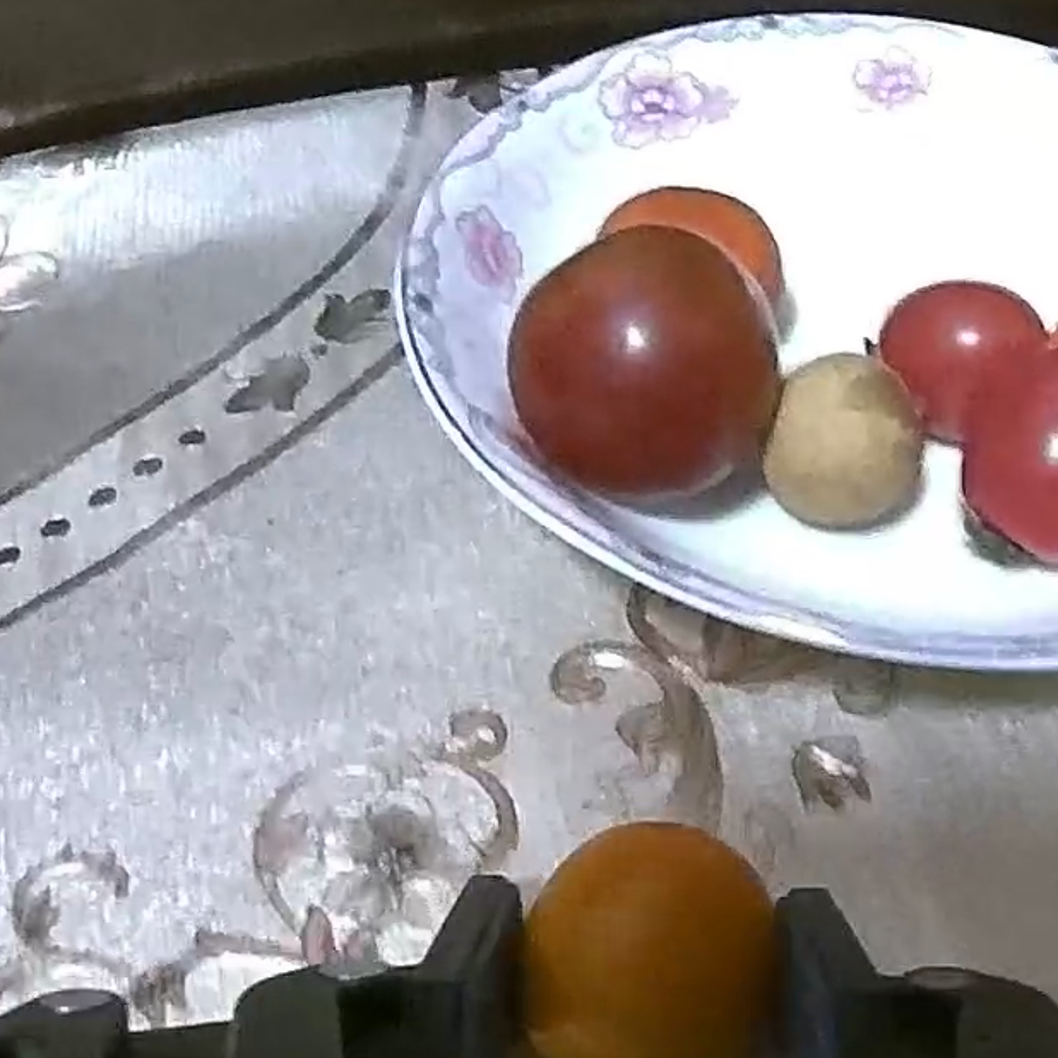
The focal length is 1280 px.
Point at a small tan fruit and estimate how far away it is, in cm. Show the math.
Pixel: (841, 461)
Edges: (838, 528), (849, 352)
Apparent size = sqrt((849 - 838)^2 + (528 - 352)^2) = 176 px
Physical size ≈ 2.7 cm
Depth = focal length * physical size / apparent size = 1280 * 2.7 / 176 = 19.6 cm
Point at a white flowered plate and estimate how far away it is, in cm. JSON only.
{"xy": [897, 153], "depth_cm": 26.6}
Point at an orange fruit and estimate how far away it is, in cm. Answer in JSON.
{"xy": [651, 940], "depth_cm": 13.2}
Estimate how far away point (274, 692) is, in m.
0.191
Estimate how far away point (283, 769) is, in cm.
18.2
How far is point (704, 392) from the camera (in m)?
0.182
